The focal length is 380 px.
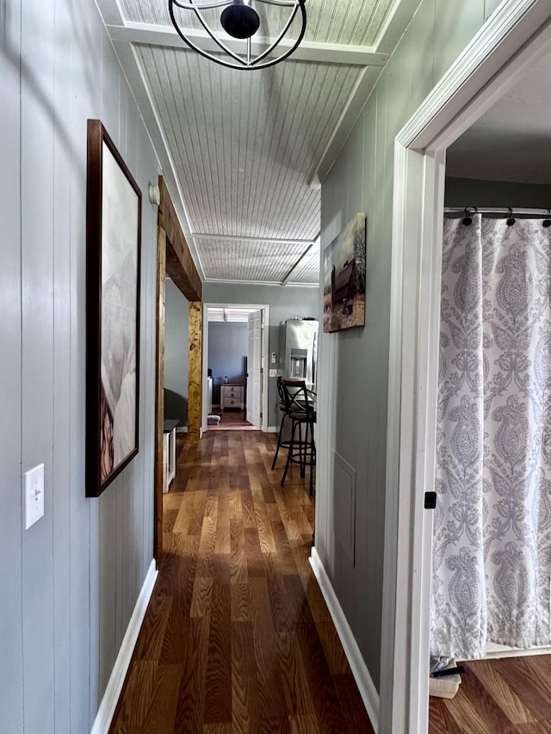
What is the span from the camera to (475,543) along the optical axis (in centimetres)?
157

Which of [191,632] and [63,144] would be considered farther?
[191,632]

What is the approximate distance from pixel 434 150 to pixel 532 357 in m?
0.98

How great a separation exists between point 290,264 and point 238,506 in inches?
118

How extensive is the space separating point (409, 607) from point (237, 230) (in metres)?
3.12

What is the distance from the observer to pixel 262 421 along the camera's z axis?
6.43m

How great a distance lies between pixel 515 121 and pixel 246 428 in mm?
5665

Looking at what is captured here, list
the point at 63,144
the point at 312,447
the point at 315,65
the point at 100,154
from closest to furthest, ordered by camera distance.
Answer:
the point at 63,144, the point at 100,154, the point at 315,65, the point at 312,447

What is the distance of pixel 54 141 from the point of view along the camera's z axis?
3.05ft

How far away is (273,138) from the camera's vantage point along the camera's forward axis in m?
1.95

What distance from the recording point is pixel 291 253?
423 centimetres

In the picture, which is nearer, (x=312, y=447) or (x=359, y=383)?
(x=359, y=383)

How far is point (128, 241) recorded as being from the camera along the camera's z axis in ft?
4.93

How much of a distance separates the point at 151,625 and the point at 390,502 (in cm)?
142

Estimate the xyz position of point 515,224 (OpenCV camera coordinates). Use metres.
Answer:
(1.02, -0.61, 1.59)

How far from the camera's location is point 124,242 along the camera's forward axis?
1.44 metres

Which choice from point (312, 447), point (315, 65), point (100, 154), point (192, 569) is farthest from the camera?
point (312, 447)

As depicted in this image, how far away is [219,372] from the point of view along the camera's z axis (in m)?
9.73

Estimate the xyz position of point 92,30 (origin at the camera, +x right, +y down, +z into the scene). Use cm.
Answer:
(-58, -106, 118)

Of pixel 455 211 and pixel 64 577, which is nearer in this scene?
pixel 64 577

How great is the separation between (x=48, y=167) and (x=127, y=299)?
25.7 inches

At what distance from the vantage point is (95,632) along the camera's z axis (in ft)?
4.14

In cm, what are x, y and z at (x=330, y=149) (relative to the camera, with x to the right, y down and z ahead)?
(29, -117, 201)
